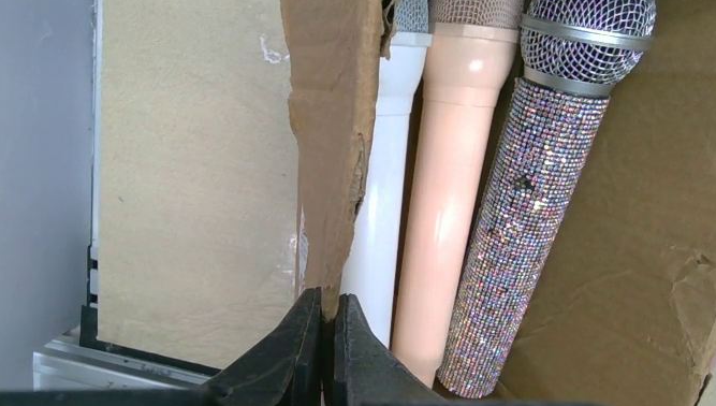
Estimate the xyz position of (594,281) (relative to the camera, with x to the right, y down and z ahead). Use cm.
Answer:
(11.8, 3.9, 22.8)

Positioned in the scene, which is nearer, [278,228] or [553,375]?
[553,375]

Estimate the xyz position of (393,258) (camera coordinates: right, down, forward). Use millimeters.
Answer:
(17, 27, 224)

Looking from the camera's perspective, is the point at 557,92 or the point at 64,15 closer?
the point at 557,92

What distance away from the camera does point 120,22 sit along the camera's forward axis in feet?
0.95

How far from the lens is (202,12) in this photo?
283 millimetres

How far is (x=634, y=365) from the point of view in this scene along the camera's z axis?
211mm

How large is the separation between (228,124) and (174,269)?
11.3 cm

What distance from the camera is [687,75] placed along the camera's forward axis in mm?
198

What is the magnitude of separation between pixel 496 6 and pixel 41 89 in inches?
11.31

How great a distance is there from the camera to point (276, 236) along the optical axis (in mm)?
313

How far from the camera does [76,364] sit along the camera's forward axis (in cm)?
35.0

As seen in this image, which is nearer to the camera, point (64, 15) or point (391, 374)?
point (391, 374)

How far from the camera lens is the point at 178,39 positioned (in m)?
0.29

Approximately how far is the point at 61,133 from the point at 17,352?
0.16m

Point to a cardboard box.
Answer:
(335, 124)

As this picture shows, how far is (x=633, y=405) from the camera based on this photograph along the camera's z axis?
0.21m

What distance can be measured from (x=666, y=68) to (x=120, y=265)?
348mm
